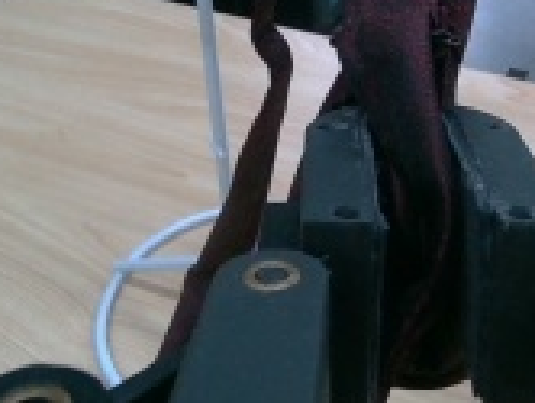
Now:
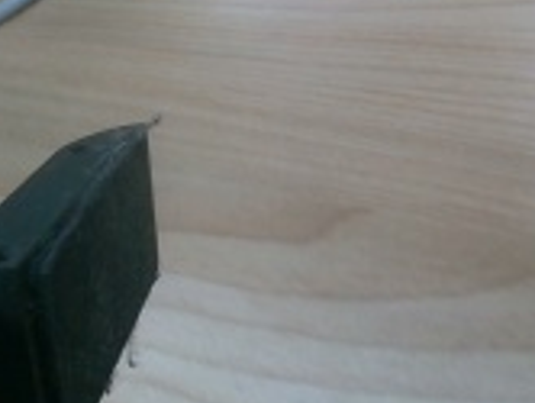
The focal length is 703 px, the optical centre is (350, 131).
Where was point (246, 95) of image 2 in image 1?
out of view
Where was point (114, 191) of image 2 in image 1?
on the gripper
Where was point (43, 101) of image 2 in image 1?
out of view
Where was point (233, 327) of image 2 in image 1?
out of view
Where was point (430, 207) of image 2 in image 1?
out of view
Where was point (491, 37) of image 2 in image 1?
out of view
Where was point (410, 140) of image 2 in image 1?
out of view
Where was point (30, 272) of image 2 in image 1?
on the gripper
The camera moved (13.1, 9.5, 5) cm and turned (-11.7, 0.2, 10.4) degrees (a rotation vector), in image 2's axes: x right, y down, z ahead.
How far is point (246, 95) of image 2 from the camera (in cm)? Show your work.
Match in image 1: out of view, so can't triangulate
Estimated depth ≈ 21.2 cm
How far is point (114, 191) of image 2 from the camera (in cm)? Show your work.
Match in image 1: it moves with the camera, so can't triangulate
Estimated depth ≈ 8.5 cm
